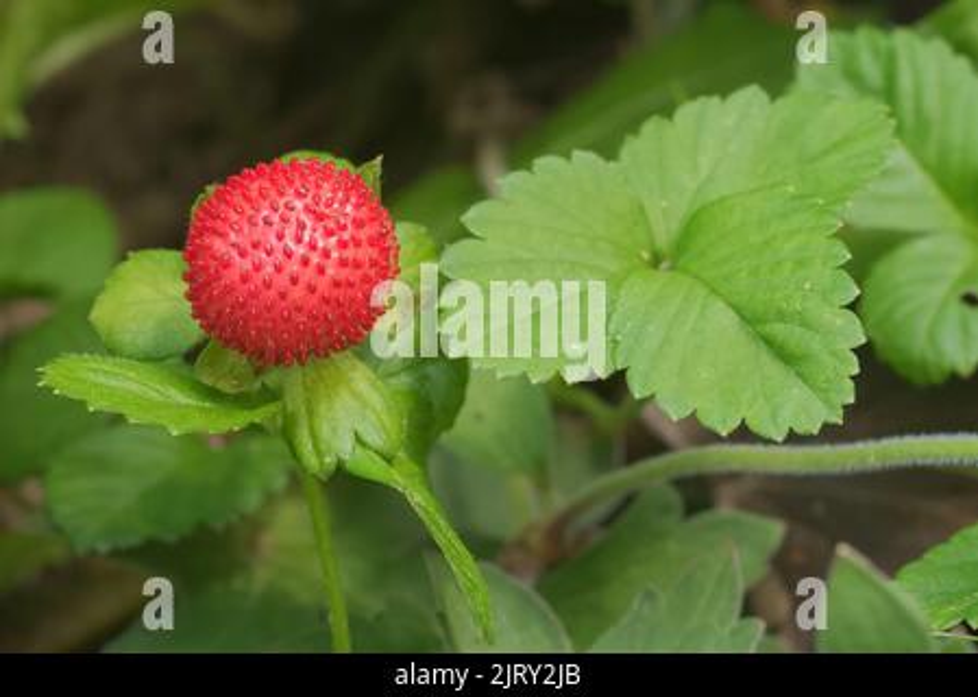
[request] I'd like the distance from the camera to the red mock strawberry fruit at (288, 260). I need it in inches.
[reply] 6.0 in
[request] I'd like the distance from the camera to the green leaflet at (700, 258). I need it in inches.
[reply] 6.5 in
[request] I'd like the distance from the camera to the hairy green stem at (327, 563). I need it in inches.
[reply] 6.5 in
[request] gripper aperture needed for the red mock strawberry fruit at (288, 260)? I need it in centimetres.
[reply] 1.3 cm
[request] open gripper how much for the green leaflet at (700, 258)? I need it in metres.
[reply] 0.025 m
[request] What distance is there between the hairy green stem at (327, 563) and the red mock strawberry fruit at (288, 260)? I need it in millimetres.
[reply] 22 mm
